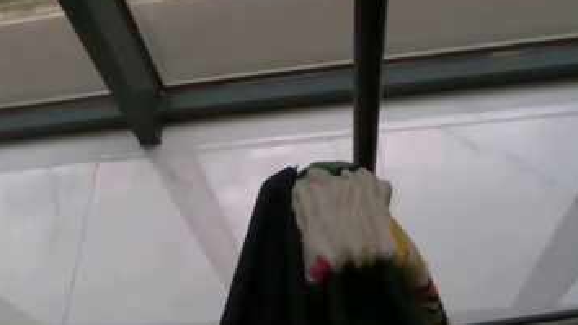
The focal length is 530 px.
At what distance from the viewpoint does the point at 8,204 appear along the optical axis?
1.161 metres

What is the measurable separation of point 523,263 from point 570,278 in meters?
0.080

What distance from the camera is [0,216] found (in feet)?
3.757

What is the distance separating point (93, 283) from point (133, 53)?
1.607 feet

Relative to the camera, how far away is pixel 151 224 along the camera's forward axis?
1090mm

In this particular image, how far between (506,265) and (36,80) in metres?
1.139

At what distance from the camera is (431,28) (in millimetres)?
1232

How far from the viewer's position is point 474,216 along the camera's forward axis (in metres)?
1.045

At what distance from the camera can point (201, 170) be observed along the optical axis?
1.155 metres

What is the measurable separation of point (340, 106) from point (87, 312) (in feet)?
2.258

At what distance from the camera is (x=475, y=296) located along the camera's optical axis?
972mm

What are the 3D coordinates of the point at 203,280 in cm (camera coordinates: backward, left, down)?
(-101.3, 16.7, 22.8)

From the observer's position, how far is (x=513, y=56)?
1207mm

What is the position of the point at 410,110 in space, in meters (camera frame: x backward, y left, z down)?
(-1.185, -0.260, -0.111)

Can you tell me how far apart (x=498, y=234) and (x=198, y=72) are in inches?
29.71

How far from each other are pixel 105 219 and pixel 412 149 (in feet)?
2.175

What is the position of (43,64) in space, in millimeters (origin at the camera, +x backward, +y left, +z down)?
(-1265, 594, -236)

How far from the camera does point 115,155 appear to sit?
120.2 cm
